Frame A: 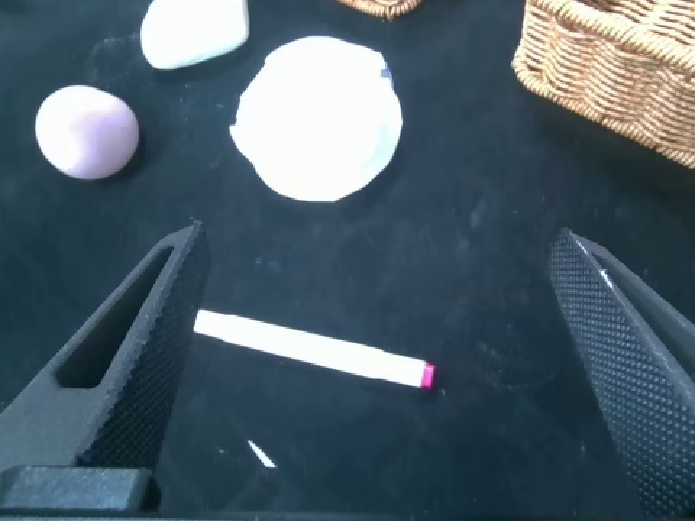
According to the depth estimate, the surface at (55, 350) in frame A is 0.318 m from the camera.
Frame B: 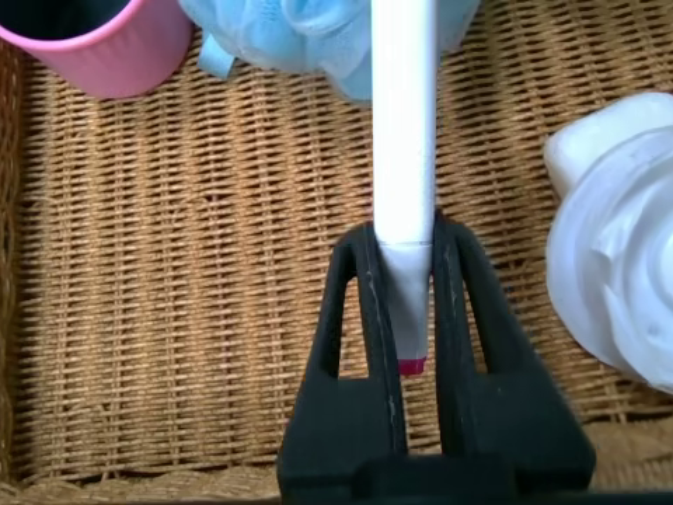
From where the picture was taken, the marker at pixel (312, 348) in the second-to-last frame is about 0.263 m away.
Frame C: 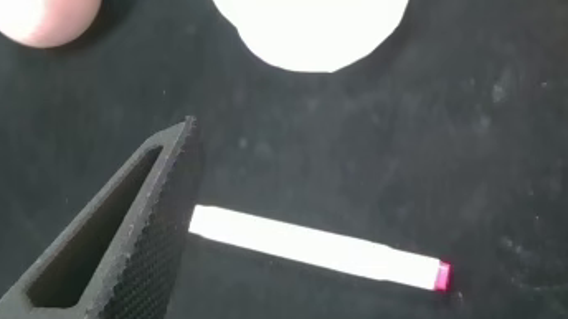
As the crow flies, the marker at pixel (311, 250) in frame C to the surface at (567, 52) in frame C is 0.156 m.
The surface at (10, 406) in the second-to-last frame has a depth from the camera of 0.234 m.
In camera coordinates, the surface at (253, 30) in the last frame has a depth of 0.298 m.
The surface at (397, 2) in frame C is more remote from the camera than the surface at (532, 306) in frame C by 0.059 m.
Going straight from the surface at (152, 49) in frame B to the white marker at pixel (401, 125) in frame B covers 0.181 m.
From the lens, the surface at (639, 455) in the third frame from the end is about 0.086 m away.
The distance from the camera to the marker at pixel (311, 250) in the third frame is 0.254 m.
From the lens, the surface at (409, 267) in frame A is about 0.273 m away.
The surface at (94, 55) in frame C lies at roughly 0.356 m from the camera.
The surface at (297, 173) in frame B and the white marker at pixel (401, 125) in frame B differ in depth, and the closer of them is the white marker at pixel (401, 125) in frame B.
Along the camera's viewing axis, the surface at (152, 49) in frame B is 0.234 m out.
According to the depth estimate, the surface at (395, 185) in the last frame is 0.257 m from the camera.
